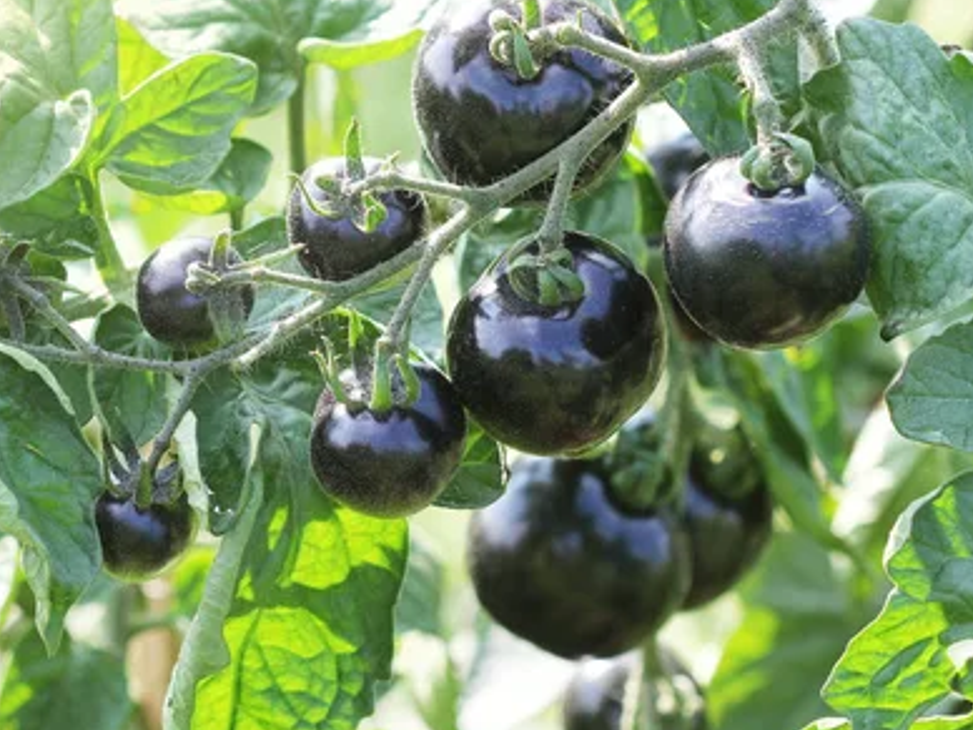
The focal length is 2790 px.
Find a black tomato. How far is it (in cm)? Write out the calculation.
Location: (557, 352)
Endpoints: (462, 397), (658, 304)
Apparent size = sqrt((658 - 462)^2 + (397 - 304)^2) = 217 px
True size: about 4.0 cm
Distance from the camera = focal length * true size / apparent size = 2790 * 4.0 / 217 = 51.4 cm
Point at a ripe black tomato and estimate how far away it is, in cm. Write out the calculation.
Location: (575, 560)
Endpoints: (472, 520), (680, 600)
Apparent size = sqrt((680 - 472)^2 + (600 - 520)^2) = 223 px
True size: about 5.1 cm
Distance from the camera = focal length * true size / apparent size = 2790 * 5.1 / 223 = 63.8 cm
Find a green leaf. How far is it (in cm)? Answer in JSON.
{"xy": [294, 16], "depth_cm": 61.8}
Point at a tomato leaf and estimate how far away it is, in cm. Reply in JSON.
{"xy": [23, 41], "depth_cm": 55.8}
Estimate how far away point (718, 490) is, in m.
0.676
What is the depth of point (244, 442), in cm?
53.6
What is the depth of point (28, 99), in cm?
55.4
